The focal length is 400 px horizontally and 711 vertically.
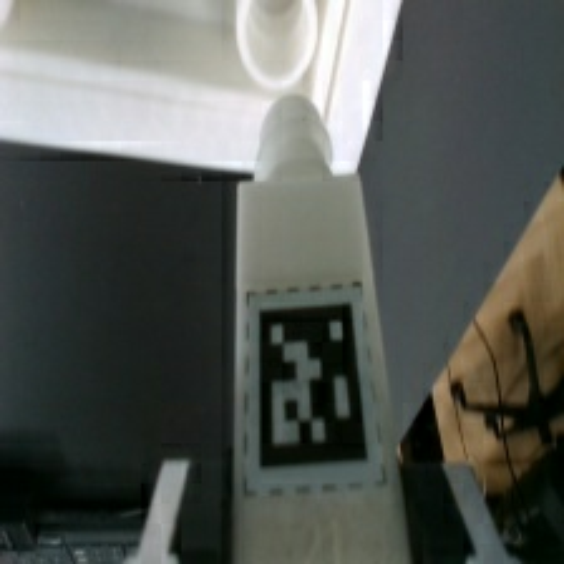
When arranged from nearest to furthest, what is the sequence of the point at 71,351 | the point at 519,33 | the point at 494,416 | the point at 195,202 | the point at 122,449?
the point at 519,33
the point at 195,202
the point at 71,351
the point at 122,449
the point at 494,416

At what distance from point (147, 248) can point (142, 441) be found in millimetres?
169

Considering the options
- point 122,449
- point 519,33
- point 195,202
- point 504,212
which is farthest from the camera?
point 122,449

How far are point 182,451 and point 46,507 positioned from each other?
15.9 cm

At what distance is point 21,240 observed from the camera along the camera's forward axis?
246 mm

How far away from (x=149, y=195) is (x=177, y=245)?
2.9 centimetres

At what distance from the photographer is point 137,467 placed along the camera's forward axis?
16.18 inches

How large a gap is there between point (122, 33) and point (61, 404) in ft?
0.782

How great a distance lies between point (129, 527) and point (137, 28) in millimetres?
380

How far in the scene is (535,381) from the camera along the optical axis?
1.902 m

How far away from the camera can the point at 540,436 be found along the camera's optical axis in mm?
2027

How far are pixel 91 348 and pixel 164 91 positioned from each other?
18.3cm

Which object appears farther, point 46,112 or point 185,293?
point 185,293

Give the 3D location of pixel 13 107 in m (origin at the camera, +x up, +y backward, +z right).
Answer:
(0.040, -0.167, -0.115)

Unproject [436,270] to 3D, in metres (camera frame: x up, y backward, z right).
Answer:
(0.003, -0.296, 0.112)

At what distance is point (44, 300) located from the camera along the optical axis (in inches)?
10.81

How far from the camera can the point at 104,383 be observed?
331 mm

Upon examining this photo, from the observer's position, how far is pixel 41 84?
165 mm

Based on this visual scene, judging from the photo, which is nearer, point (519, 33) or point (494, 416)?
point (519, 33)

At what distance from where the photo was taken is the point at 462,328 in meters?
0.336

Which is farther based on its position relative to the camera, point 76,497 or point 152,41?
point 76,497

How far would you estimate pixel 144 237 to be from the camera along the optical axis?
254 millimetres

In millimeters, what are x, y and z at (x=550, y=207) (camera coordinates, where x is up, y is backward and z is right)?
(140, -1423, 942)
